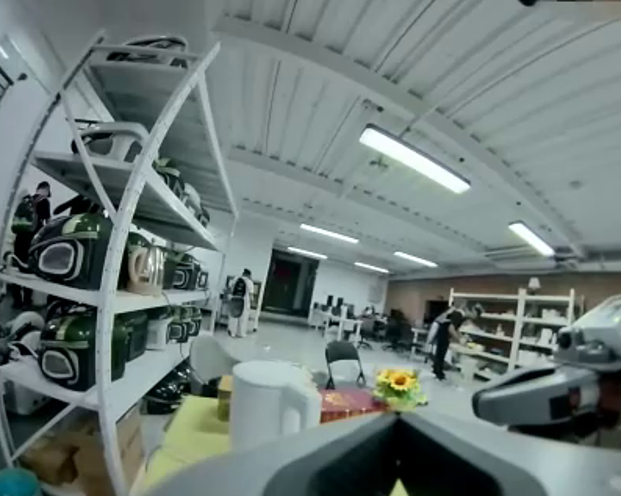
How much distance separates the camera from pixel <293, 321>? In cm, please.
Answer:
563.5 centimetres.
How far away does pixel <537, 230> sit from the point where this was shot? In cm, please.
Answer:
261.2 centimetres.
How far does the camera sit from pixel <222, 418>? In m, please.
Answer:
0.580 metres.
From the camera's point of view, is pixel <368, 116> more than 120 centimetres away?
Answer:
Yes.
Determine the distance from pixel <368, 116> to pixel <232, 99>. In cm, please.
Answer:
142.1 centimetres.
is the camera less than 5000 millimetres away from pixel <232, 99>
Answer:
Yes.
